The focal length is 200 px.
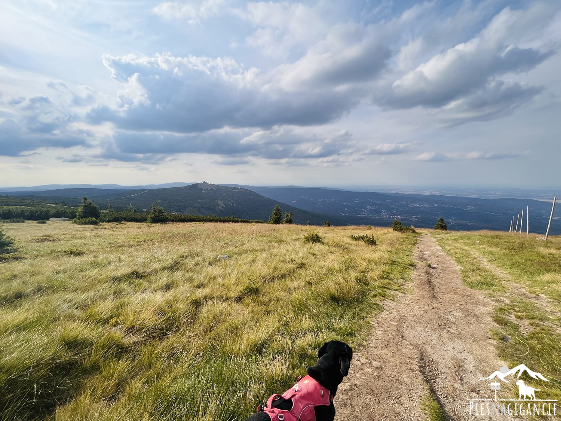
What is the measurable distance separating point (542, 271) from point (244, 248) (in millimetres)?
13460

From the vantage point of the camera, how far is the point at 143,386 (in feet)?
9.18

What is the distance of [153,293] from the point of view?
18.7ft

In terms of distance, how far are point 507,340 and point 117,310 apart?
8.64 metres

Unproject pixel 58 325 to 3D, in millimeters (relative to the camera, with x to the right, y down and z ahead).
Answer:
(-4195, 2177, 3781)

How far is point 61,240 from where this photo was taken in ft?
50.1

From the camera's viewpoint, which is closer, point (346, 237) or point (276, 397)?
point (276, 397)

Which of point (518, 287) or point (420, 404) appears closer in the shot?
point (420, 404)

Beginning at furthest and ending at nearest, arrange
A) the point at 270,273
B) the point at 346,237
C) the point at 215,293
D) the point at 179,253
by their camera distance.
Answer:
the point at 346,237
the point at 179,253
the point at 270,273
the point at 215,293

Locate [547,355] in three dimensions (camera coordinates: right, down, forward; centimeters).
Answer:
(492, 268, 369)

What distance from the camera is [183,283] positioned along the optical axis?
6863mm

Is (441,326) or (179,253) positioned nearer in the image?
(441,326)

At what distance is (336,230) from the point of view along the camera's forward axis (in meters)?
24.2

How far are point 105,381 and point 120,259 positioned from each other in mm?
8174

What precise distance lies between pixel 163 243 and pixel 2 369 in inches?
508

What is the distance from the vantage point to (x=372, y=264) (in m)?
9.00

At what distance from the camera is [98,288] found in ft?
19.1

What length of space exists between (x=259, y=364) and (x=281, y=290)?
3.25 metres

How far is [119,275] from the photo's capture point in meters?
7.08

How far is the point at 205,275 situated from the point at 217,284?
106 centimetres

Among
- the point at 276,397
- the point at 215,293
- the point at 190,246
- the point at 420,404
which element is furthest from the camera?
the point at 190,246

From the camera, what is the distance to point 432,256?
458 inches

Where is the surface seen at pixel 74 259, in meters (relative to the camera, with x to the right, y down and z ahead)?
(-9.26, 2.19, 9.02)
